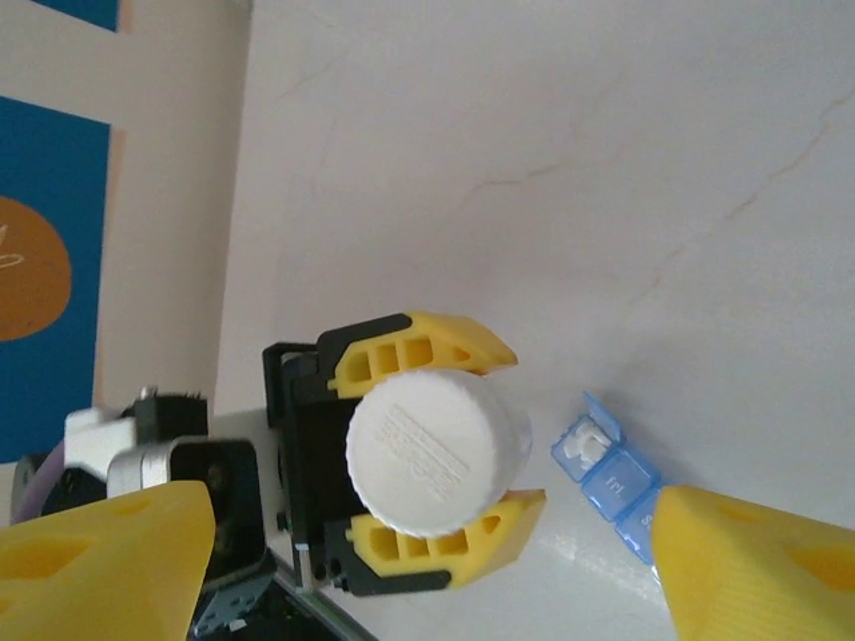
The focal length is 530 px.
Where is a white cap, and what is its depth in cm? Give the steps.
Location: (437, 446)
Edge pixels: (370, 511), (489, 387)
Size in the image = sqrt((489 - 370)^2 + (511 - 387)^2) = 172 px
Actual size: about 4.3 cm
Distance = focal length * actual size / size in the image = 530 * 4.3 / 172 = 13.2 cm
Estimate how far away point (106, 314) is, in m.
0.66
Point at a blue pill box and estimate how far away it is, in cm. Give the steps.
Location: (621, 484)
Edge pixels: (590, 502), (645, 457)
Size in the image = sqrt((645 - 590)^2 + (502 - 457)^2) = 71 px
Actual size: about 4.3 cm
Distance = focal length * actual size / size in the image = 530 * 4.3 / 71 = 32.1 cm
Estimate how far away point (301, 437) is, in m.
0.20
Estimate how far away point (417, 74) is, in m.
0.46
